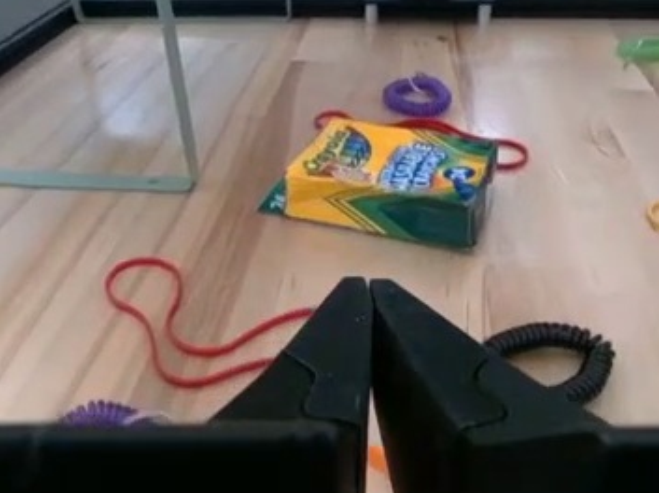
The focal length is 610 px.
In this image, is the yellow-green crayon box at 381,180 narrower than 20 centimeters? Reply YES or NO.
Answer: YES.
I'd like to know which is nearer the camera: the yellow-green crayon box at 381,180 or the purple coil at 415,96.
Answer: yellow-green crayon box
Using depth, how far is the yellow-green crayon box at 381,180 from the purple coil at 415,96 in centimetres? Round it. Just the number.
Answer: 15
